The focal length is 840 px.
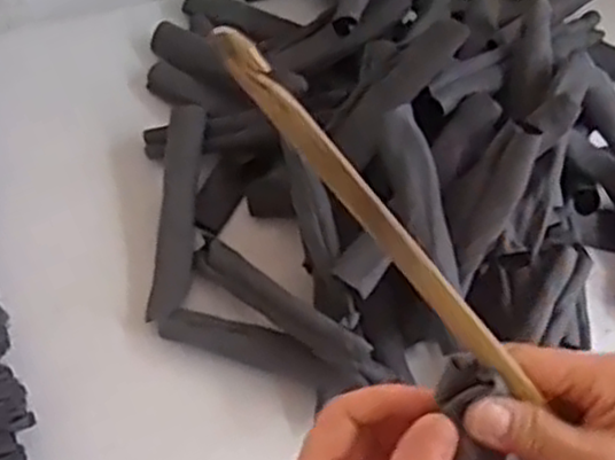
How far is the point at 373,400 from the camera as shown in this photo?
14.84 inches

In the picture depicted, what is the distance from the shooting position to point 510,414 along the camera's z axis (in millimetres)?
360

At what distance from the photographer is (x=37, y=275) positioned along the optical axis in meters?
0.699

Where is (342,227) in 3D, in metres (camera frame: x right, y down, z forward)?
(0.028, -0.002, 0.665)

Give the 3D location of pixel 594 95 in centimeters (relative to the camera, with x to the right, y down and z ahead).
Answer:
(24.6, -11.5, 71.3)

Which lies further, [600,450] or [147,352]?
[147,352]

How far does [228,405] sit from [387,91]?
278mm

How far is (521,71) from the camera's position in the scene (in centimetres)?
69.9

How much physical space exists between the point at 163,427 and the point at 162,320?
8.3 cm

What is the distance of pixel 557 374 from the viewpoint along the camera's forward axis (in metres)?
0.369

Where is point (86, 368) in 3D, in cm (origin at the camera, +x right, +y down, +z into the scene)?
(-17.6, 11.0, 67.5)

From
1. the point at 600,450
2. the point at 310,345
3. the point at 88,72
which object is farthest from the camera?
the point at 88,72

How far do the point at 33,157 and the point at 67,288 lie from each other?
133 millimetres

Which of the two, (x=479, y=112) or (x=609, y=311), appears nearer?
(x=479, y=112)

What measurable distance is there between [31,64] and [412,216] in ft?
1.370

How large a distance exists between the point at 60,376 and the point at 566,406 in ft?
1.412

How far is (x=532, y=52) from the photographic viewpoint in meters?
0.704

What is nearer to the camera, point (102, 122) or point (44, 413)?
point (44, 413)

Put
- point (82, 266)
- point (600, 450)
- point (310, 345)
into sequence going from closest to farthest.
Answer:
point (600, 450)
point (310, 345)
point (82, 266)

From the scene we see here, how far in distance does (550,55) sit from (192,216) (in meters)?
0.333

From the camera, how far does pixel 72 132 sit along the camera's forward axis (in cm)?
76.5

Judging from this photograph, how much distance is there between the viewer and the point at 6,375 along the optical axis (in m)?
0.626

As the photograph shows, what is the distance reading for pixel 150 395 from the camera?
26.53 inches
